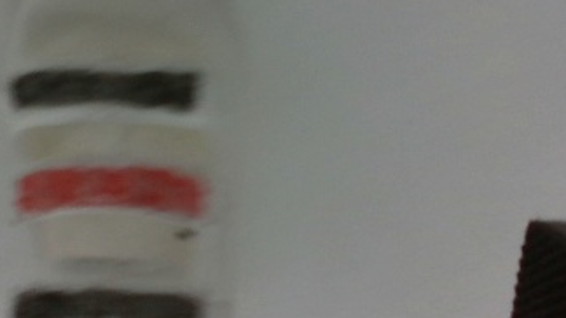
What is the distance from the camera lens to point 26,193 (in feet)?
0.537

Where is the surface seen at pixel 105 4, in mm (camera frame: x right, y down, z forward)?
(-38, -34, 167)

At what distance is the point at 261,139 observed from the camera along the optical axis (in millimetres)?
204

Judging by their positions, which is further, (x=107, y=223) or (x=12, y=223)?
(x=12, y=223)

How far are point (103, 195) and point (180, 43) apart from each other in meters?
0.038

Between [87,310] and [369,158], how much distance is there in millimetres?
83

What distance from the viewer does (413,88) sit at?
20.0 cm

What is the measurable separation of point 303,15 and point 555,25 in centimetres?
5.9

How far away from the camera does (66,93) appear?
0.528 ft

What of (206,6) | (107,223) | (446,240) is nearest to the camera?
(107,223)

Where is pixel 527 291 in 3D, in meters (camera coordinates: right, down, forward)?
(0.035, 0.019, 0.123)

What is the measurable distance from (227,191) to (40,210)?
0.192 ft

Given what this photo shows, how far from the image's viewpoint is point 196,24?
179mm

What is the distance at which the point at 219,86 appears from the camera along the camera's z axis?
0.196m

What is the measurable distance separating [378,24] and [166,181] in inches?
2.64

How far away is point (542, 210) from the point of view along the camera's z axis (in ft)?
0.692

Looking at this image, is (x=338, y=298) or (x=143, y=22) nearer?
(x=143, y=22)

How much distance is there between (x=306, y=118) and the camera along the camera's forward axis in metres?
0.203

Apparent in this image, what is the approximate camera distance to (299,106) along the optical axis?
201 millimetres

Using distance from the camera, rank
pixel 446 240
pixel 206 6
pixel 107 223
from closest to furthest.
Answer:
pixel 107 223
pixel 206 6
pixel 446 240

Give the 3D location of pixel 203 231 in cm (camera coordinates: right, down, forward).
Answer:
(-1.8, 1.6, 17.5)

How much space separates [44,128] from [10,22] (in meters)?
0.044
